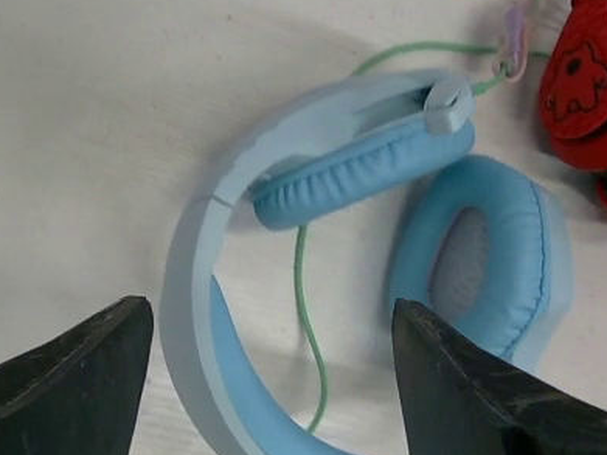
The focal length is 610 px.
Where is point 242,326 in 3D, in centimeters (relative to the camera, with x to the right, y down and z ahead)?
(-3.3, 5.3, 32.6)

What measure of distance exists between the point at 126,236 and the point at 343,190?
12.0 centimetres

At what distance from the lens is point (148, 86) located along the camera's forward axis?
0.308 meters

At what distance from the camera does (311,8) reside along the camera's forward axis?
13.14 inches

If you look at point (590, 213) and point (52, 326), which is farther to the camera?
point (590, 213)

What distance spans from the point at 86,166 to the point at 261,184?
96 millimetres

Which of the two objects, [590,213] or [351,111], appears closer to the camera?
[351,111]

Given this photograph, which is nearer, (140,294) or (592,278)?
(140,294)

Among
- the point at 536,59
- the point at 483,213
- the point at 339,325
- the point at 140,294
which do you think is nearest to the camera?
the point at 483,213

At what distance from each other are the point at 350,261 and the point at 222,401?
146 mm

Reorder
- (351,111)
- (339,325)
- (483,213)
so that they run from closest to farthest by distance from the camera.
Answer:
(351,111)
(483,213)
(339,325)

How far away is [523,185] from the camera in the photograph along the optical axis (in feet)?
0.885

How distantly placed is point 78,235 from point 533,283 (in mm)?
212

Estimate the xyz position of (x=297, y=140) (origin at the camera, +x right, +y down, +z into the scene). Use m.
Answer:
(-0.003, -0.035, 0.245)

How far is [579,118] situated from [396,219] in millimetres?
112

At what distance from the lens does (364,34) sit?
1.128ft

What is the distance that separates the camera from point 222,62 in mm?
319

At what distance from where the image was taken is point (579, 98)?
0.334m

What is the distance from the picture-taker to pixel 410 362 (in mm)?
126

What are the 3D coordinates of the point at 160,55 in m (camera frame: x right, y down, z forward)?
(-0.072, -0.087, 0.309)

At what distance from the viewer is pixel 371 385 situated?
35.2 cm

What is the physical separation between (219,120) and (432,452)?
24.1cm

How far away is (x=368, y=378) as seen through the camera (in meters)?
0.351
